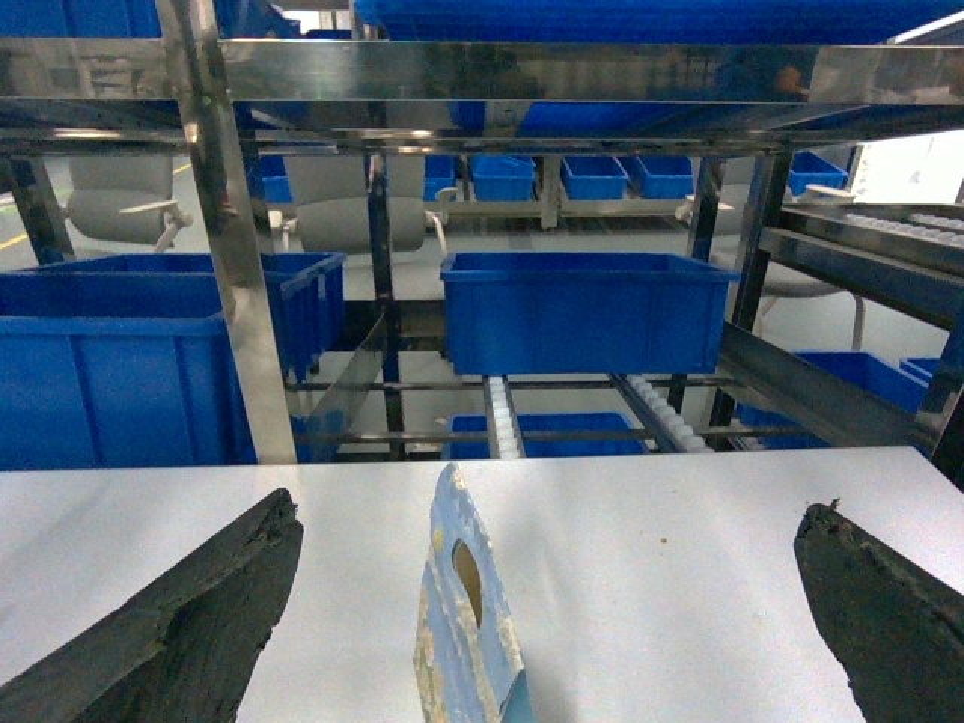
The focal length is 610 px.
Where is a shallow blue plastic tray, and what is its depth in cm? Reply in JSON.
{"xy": [523, 327], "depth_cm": 95.2}
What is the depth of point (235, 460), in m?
0.654
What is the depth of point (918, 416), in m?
0.627
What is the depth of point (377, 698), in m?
0.367
